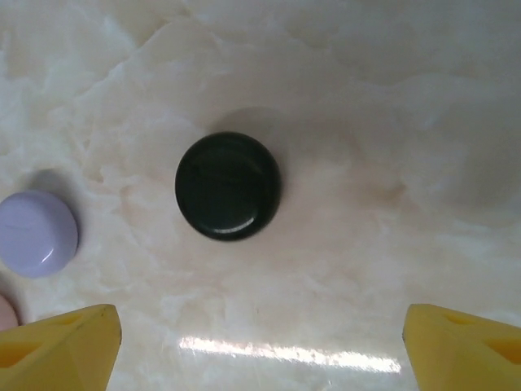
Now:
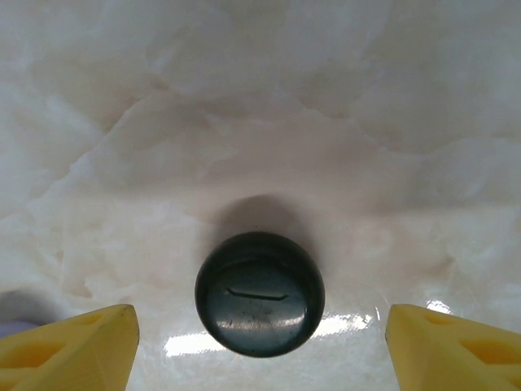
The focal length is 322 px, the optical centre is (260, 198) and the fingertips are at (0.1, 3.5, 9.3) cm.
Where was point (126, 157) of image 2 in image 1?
[150, 67]
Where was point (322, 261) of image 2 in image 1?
[288, 171]
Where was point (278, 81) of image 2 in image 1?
[272, 14]
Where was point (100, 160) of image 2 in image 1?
[131, 68]
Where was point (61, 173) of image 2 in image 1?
[102, 76]
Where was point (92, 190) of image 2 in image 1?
[120, 91]
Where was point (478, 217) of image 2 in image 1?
[431, 150]
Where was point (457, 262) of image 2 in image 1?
[409, 191]
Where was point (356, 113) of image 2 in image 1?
[333, 45]
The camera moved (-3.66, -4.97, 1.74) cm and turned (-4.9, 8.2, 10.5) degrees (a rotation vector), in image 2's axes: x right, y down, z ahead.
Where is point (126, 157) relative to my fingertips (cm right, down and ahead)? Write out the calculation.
Same point in image 1: (150, 67)
Lens distortion: small
Corrected for the turn = (150, 67) rotated by (4.9, -8.2, -10.5) degrees = (62, 53)
Parallax in y = 53 - 157 = -104 px
Pixels from centre = 53 - 198 = -145 px
Depth = (focal length * move down - pixels from centre * move ahead) / parallax = (322 * (-4.97) - (-145) * 1.74) / (-104) = (-1600.34 - (-252.3)) / (-104) = -1348.04 / (-104) = 13.0 cm
Right of the camera = (x - centre x) * depth / focal length = (126 - 260) * 13.0 / 322 = -5.4 cm
Down from the camera = (y - centre y) * depth / focal length = (157 - 198) * 13.0 / 322 = -1.7 cm
From the fingertips = (right, down, depth) - fingertips = (-5.4, -1.7, 13.0) - (0.1, 3.5, 9.3) = (-5.5, -5.2, 3.7) cm
Would closing now pinch that exact spot? no
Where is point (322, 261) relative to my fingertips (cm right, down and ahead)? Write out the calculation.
Same point in image 1: (288, 171)
Lens distortion: small
Corrected for the turn = (288, 171) rotated by (4.9, -8.2, -10.5) degrees = (234, 143)
Parallax in y = 143 - 261 = -118 px
Pixels from centre = 143 - 198 = -55 px
Depth = (focal length * move down - pixels from centre * move ahead) / parallax = (322 * (-4.97) - (-55) * 1.74) / (-118) = (-1600.34 - (-95.7)) / (-118) = -1504.64 / (-118) = 12.8 cm
Right of the camera = (x - centre x) * depth / focal length = (322 - 260) * 12.8 / 322 = 2.5 cm
Down from the camera = (y - centre y) * depth / focal length = (261 - 198) * 12.8 / 322 = 2.5 cm
From the fingertips = (right, down, depth) - fingertips = (2.5, 2.5, 12.8) - (0.1, 3.5, 9.3) = (2.4, -1.0, 3.5) cm
Would closing now pinch that exact spot? no
